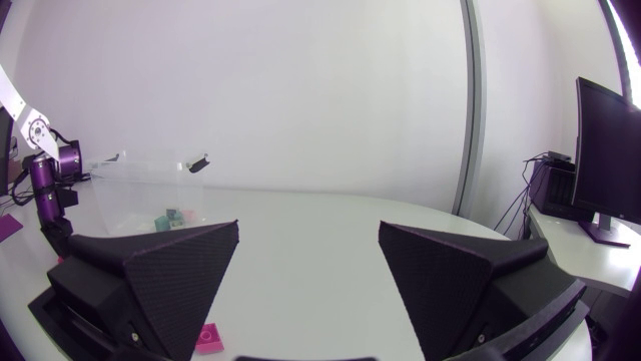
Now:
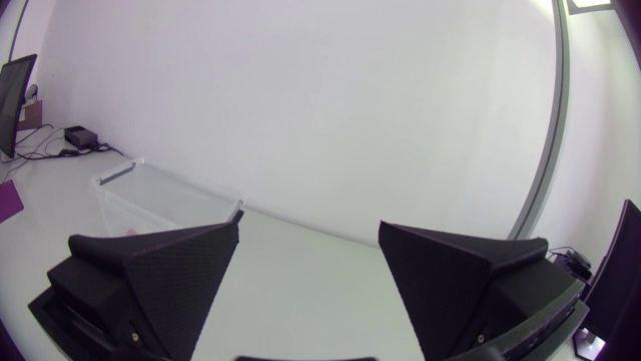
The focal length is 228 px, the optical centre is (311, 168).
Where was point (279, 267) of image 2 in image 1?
[253, 216]
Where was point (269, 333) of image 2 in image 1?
[248, 259]
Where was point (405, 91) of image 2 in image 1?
[326, 52]
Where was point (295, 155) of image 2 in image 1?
[250, 128]
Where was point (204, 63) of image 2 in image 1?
[161, 76]
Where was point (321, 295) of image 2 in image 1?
[294, 228]
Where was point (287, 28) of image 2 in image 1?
[222, 30]
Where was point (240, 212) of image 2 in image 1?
[205, 161]
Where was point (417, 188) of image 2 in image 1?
[363, 128]
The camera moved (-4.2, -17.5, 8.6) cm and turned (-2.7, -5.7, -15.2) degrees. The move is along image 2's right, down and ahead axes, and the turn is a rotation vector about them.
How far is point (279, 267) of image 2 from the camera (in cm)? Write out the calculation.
Same point in image 1: (253, 216)
Lens distortion: too large to triangulate
Depth ≈ 51.4 cm
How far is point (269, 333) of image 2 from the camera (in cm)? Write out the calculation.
Same point in image 1: (248, 259)
Lens distortion: too large to triangulate
Depth ≈ 32.7 cm
